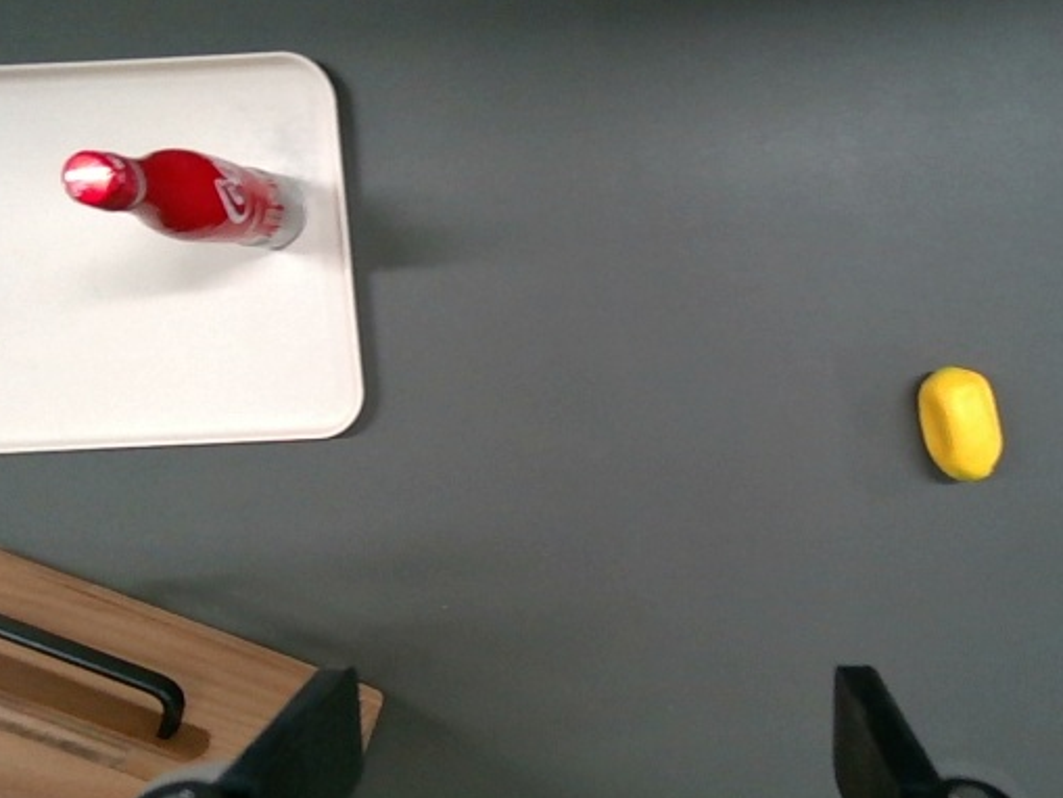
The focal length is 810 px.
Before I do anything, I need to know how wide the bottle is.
0.049 m.
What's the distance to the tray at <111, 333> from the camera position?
0.582 m.
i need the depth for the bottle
0.445 m.
